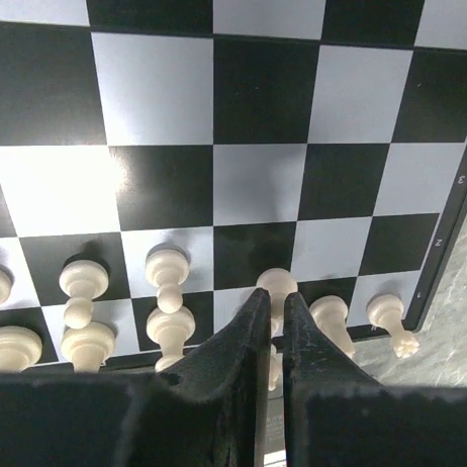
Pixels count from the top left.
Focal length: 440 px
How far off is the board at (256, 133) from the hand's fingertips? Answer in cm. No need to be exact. about 5cm
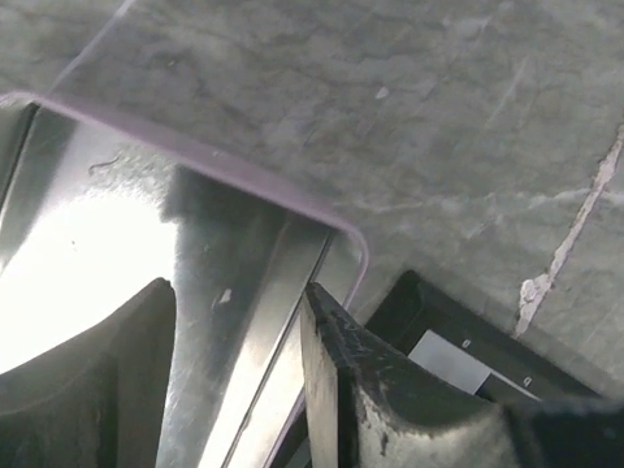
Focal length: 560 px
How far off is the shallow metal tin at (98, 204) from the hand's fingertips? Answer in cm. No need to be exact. about 8cm
